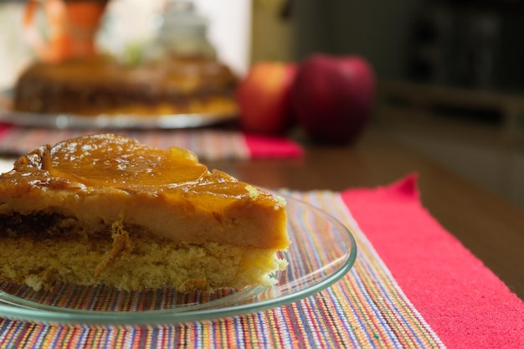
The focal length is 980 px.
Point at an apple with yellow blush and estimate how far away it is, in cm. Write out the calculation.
Pixel: (266, 97)
Edges: (259, 132), (274, 62)
Size in the image = √((274 − 259)² + (132 − 62)²) = 72 px
Physical size ≈ 6.9 cm
Depth = focal length × physical size ÷ size in the image = 980 × 6.9 ÷ 72 = 93.9 cm
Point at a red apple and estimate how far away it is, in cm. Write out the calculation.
Pixel: (333, 97)
Edges: (325, 141), (341, 56)
Size in the image = √((341 − 325)² + (141 − 56)²) = 86 px
Physical size ≈ 8.1 cm
Depth = focal length × physical size ÷ size in the image = 980 × 8.1 ÷ 86 = 92.3 cm
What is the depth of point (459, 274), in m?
0.572
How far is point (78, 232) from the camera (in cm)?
54.4
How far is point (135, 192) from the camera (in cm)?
53.7
